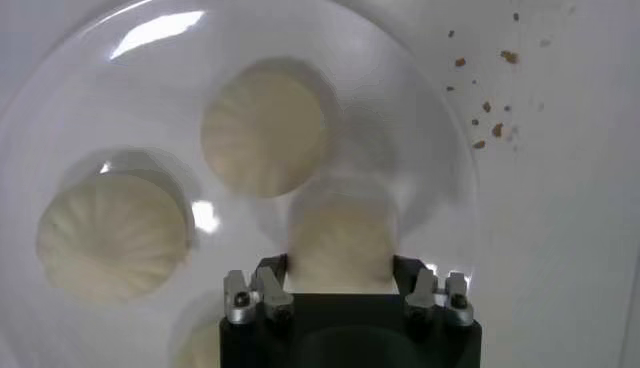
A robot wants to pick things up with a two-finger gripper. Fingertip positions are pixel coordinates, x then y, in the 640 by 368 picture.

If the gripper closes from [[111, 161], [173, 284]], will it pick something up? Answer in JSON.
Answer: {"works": true}

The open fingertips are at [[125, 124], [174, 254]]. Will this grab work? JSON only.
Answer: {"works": false, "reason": "finger_hits_object"}

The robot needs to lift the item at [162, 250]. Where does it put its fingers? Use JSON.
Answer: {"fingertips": [[82, 174], [165, 289]]}

